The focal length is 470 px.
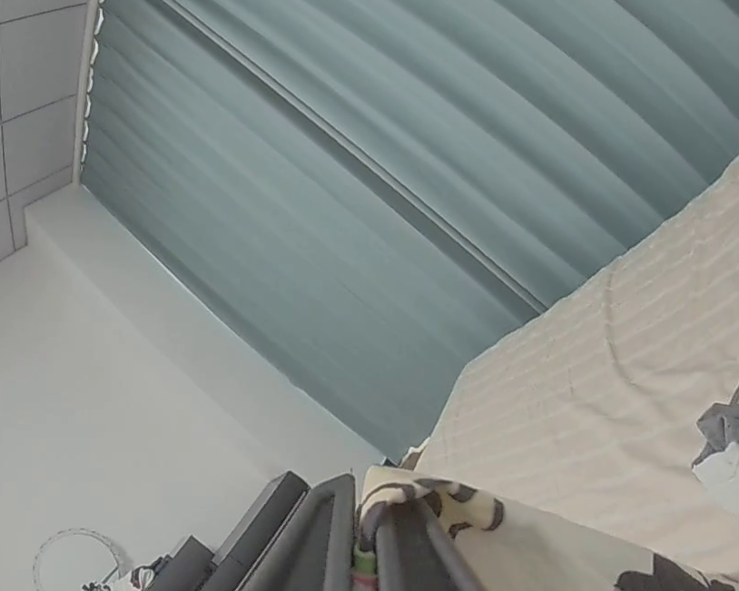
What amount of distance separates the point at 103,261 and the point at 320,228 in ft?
5.377

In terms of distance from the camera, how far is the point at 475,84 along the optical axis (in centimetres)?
142.9

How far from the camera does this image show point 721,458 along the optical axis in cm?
51.7

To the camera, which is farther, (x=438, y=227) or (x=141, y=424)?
(x=141, y=424)

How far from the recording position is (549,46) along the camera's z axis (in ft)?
4.110

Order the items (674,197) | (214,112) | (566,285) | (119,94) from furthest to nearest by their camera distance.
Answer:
(119,94), (214,112), (566,285), (674,197)

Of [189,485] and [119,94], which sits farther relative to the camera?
[189,485]

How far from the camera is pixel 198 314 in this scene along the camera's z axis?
291.3cm

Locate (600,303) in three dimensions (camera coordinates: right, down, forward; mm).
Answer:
(621, 32, 1200)

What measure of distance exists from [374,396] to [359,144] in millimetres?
1495

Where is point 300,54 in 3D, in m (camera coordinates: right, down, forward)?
(-0.260, -0.917, 1.641)

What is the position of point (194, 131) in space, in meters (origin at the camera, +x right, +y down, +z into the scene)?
(-0.865, -0.798, 2.132)

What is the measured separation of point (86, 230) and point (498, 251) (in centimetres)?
261.5

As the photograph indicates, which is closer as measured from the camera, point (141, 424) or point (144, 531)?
point (144, 531)

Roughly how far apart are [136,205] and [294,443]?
1.786m

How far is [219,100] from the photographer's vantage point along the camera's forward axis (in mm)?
1948

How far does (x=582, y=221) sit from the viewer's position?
5.027ft

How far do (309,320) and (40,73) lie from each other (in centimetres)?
199.9

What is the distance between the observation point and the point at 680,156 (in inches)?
49.22

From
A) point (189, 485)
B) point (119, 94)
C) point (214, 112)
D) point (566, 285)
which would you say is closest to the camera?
point (566, 285)

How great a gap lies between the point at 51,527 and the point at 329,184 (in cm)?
244.1

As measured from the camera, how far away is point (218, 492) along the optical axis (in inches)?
108.97

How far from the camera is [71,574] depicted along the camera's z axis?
2141mm
